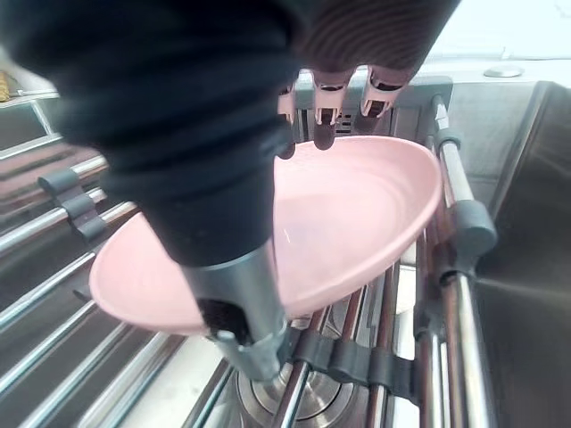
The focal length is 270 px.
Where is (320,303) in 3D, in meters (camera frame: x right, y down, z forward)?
(0.012, 0.023, 0.078)

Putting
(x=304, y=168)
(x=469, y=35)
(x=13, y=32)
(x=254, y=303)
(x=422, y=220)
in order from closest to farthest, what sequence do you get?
(x=13, y=32) → (x=254, y=303) → (x=422, y=220) → (x=304, y=168) → (x=469, y=35)

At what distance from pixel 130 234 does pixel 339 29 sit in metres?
0.18

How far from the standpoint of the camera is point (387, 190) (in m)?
0.17

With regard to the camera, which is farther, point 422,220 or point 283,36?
point 422,220

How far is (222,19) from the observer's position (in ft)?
0.13

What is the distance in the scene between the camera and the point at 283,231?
18.6 cm

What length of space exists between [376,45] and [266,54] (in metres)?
0.04

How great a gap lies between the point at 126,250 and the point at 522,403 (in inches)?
9.21

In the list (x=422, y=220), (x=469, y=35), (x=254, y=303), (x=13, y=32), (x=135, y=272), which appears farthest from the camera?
(x=469, y=35)

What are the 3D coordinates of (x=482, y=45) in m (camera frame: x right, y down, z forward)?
(0.222, -0.195, 0.289)

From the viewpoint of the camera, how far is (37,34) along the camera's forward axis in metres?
0.04

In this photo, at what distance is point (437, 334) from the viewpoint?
3.40 inches

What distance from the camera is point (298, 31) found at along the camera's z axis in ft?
0.18

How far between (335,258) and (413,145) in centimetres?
8.3

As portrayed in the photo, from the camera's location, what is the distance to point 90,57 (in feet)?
0.12

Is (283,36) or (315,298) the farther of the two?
(315,298)

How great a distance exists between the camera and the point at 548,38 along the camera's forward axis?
265 millimetres

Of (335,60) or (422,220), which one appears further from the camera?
(422,220)

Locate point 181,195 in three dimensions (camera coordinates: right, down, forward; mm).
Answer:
(-16, -5, 46)

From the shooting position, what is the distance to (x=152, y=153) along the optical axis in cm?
4.3

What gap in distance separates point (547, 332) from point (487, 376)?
126mm

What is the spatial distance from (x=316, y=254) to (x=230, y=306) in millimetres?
109
